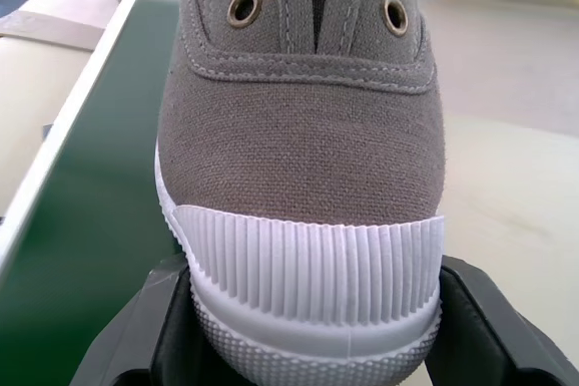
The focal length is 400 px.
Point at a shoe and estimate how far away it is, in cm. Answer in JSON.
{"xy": [301, 155], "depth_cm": 7.1}
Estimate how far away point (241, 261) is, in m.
0.07
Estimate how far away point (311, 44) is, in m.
0.07
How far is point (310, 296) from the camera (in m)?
0.07
